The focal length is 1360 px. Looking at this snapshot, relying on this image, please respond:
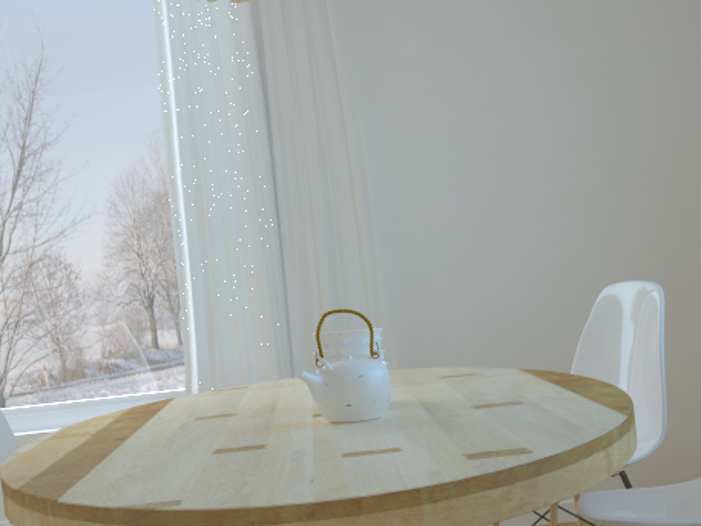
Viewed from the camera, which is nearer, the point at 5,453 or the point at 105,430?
the point at 105,430

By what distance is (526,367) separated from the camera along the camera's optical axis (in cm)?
509

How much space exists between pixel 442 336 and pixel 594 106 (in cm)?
102

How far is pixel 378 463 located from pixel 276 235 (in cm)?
306

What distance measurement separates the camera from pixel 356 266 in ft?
16.4

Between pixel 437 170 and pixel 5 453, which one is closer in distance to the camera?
pixel 5 453

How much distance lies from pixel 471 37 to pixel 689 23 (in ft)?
2.61

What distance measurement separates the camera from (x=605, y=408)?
2325 mm

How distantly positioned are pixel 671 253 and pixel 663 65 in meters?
0.69

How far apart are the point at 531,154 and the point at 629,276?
0.58 m

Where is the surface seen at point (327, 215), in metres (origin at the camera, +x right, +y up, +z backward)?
(-0.09, 0.17, -4.99)

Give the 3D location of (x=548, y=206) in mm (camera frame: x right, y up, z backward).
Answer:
(728, 209, -5100)

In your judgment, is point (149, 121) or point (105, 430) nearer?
point (105, 430)

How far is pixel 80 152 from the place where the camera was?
16.9 feet

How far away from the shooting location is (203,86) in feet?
16.4

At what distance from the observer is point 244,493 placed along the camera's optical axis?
1.79 m

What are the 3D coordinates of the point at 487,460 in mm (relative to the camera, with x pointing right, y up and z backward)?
(185, -270, -1862)

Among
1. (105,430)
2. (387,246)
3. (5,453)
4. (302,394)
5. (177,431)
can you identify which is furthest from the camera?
(387,246)

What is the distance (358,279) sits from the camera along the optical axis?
5008 mm

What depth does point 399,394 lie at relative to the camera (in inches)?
117

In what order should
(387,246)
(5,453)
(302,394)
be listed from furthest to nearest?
(387,246) > (5,453) > (302,394)

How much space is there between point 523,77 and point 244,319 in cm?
137

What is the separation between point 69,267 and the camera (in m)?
5.14
